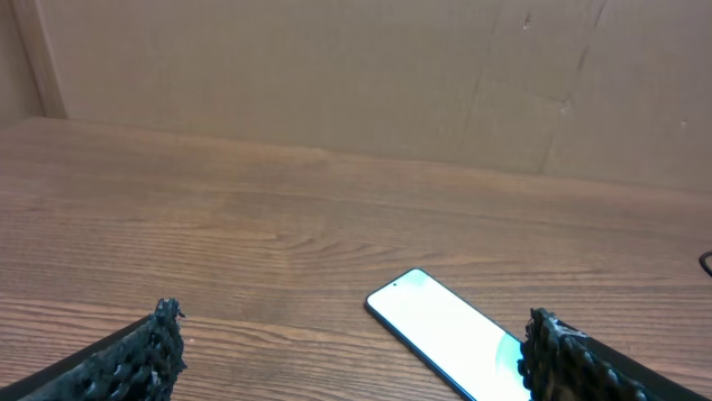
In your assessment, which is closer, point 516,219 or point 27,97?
point 516,219

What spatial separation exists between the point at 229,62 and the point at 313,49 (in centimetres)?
13.3

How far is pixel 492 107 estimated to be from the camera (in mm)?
577

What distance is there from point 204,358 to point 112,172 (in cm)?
33.8

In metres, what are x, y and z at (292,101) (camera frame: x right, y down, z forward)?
(-0.102, -0.159, 0.587)

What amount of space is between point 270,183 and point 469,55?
0.349 meters

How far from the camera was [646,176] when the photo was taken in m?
0.618

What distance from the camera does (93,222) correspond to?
15.21 inches

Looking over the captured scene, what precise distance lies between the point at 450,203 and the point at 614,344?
0.243 m

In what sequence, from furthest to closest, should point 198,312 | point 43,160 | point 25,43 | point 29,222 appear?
1. point 25,43
2. point 43,160
3. point 29,222
4. point 198,312

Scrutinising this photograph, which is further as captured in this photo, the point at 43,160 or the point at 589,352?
the point at 43,160

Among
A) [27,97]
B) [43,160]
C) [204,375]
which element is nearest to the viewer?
[204,375]

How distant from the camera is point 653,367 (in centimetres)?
29.7

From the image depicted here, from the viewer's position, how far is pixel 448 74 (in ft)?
1.827

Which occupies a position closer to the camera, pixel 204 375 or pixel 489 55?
pixel 204 375

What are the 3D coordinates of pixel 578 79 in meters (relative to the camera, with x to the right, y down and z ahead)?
(0.341, -0.186, 0.551)

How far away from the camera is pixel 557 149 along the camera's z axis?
605 millimetres

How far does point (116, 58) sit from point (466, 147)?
0.577 metres

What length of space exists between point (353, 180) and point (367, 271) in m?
0.195

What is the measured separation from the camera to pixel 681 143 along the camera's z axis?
58.9 cm

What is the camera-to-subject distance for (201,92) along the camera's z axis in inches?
23.07

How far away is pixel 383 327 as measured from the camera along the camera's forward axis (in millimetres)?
307

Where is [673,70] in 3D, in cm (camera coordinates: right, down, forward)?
(47.6, -19.5, 53.9)
